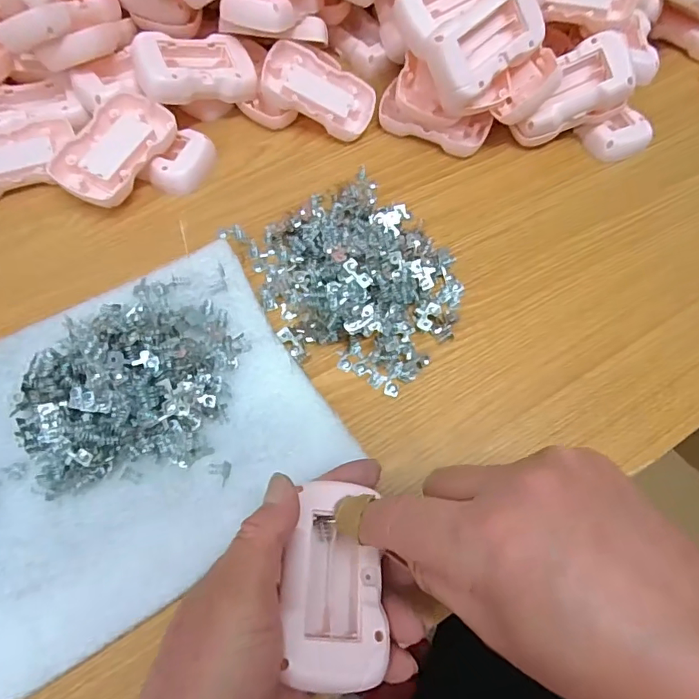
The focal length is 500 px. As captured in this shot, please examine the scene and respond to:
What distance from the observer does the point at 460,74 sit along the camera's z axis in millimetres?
350

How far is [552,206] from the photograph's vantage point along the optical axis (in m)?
0.40

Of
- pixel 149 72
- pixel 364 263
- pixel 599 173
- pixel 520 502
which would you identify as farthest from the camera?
pixel 599 173

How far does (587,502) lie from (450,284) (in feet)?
0.67

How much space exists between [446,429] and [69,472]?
0.699ft

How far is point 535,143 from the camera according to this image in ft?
1.35

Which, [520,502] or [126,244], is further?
[126,244]

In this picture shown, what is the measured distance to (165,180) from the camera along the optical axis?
14.32 inches

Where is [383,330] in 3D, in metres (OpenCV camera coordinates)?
(0.021, -0.012, 0.320)

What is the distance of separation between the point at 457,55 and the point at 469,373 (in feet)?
0.71

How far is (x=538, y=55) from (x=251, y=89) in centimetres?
21.7

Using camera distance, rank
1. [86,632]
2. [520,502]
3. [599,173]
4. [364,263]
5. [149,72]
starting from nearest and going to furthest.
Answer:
1. [520,502]
2. [86,632]
3. [364,263]
4. [149,72]
5. [599,173]

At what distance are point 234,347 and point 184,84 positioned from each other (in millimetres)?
203

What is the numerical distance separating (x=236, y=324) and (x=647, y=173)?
1.158 feet

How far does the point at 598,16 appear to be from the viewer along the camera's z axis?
15.44 inches

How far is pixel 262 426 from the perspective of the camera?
29.5 centimetres

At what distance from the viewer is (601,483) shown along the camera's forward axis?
0.19 m

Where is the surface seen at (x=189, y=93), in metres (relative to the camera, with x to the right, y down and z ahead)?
(-0.117, -0.187, 0.368)

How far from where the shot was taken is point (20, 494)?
272 mm

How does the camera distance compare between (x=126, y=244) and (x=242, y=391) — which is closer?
(x=242, y=391)

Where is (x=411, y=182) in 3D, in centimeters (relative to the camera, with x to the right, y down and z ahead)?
(4.8, -13.1, 39.5)

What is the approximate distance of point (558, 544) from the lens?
0.16 metres
